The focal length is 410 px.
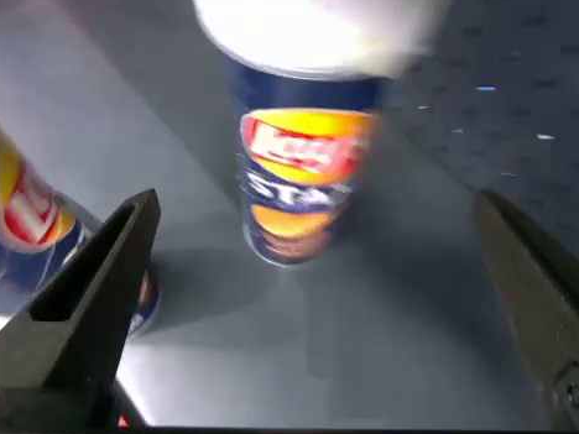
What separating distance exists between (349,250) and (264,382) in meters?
0.11

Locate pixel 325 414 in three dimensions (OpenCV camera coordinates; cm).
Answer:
(2.3, 12.7, 26.0)

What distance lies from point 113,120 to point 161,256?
0.14 metres

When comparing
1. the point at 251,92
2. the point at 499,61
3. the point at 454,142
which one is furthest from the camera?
the point at 454,142

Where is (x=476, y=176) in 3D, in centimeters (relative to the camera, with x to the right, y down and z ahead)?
(14.3, -3.1, 31.6)

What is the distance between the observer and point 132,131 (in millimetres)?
344

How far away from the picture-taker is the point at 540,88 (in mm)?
240

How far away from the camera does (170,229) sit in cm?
30.8

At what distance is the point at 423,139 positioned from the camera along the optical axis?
0.34m

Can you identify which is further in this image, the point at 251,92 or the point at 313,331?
the point at 313,331

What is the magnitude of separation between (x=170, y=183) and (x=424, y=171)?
0.21 metres

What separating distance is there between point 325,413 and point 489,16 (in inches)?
10.18

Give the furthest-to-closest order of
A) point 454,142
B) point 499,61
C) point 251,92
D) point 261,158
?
point 454,142 > point 499,61 > point 261,158 > point 251,92

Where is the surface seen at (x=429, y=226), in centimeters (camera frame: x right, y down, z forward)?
(10.8, 0.8, 31.8)

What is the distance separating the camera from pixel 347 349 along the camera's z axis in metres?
0.28

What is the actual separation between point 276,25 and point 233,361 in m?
0.22

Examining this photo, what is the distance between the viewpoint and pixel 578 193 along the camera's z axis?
26.1 cm

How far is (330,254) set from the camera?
0.30 metres

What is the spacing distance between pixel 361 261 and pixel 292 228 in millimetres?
105

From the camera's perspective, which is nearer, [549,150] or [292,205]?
[292,205]

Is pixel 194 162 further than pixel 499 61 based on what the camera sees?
Yes

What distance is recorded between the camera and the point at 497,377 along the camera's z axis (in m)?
0.28

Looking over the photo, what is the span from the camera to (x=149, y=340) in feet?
0.90
